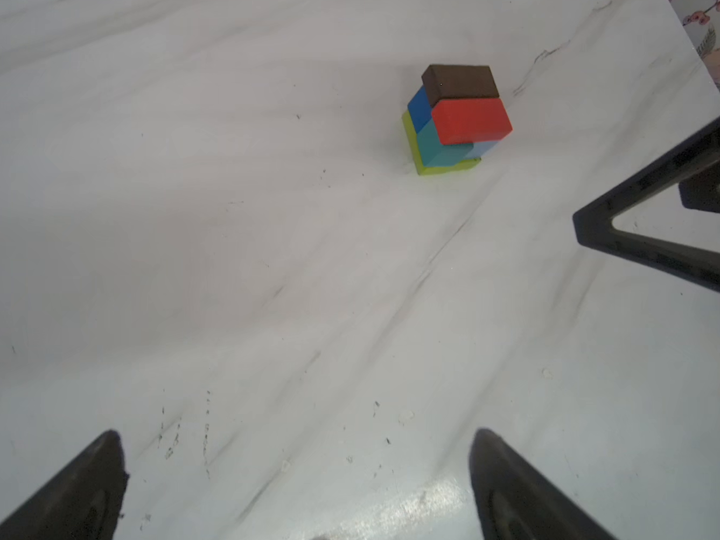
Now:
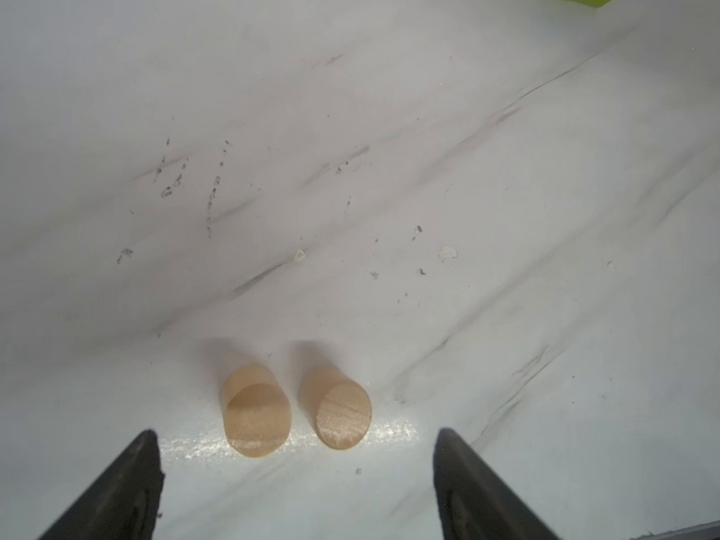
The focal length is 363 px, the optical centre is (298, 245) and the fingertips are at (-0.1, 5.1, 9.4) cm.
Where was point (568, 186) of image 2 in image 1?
[488, 319]
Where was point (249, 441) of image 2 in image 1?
out of view
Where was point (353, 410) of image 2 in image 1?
out of view
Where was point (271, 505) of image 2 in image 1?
out of view
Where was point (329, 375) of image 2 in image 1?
out of view
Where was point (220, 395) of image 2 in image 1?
out of view
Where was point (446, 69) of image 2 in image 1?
[367, 261]
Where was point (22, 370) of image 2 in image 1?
out of view
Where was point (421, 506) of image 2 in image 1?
out of view
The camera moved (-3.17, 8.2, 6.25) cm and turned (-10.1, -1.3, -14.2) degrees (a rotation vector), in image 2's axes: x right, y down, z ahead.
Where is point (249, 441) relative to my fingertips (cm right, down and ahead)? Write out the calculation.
In image 1: out of view, so can't triangulate
Depth by eye ≈ 15.6 cm
Right of the camera ≈ -2.1 cm
Down from the camera ≈ 7.9 cm
From the fingertips = (right, down, depth) - fingertips = (-2.1, 7.9, 15.6) - (-0.1, 5.1, 9.4) = (-2.0, 2.8, 6.2) cm
Is that point where the fingertips would close? no
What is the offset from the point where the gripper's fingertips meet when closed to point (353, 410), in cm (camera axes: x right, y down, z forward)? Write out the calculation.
In image 1: out of view, so can't triangulate
Depth by eye ≈ 17.0 cm
Right of the camera ≈ 2.6 cm
Down from the camera ≈ 7.2 cm
From the fingertips = (right, down, depth) - fingertips = (2.6, 7.2, 17.0) - (-0.1, 5.1, 9.4) = (2.7, 2.1, 7.6) cm
Is that point where the fingertips would close? no
